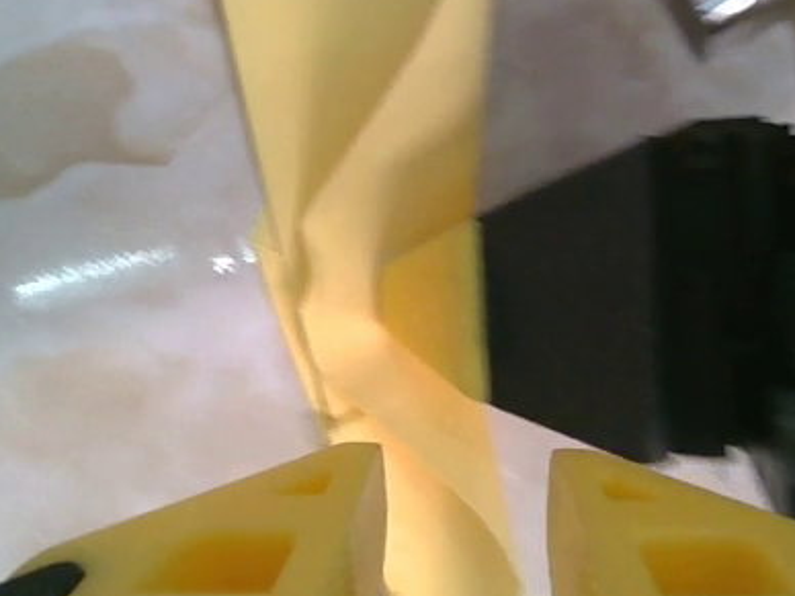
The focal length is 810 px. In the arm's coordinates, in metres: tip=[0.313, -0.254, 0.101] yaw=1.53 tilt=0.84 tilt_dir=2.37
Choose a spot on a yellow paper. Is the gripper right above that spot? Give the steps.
Yellow paper: at (363, 41)
Where the gripper would land: (212, 404)
Offset right in the image ≈ 0.031 m
Offset up in the image ≈ 0.081 m
Image right, in the arm's axes = (cos(yaw), sin(yaw)) = (cos(1.53), sin(1.53)) = (0.041, 0.999)
Image up, in the arm's axes = (-sin(yaw), cos(yaw)) = (-0.999, 0.041)
Move = offset right × image right + offset up × image up = 0.031 × (0.041, 0.999) + 0.081 × (-0.999, 0.041) = (-0.080, 0.034) m
Target = tip + move = (0.313, -0.254) + (-0.080, 0.034) = (0.233, -0.220) m
Distance to move = √((-0.080)² + 0.034²) = 0.087 m
Lined up (within 0.02 m)? 0.087 ≥ 0.02, so no
